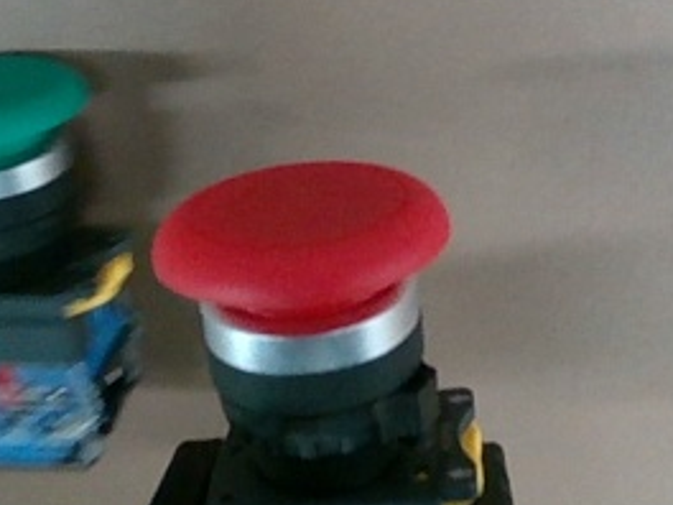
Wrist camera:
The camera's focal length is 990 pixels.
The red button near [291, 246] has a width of 3.8 cm.
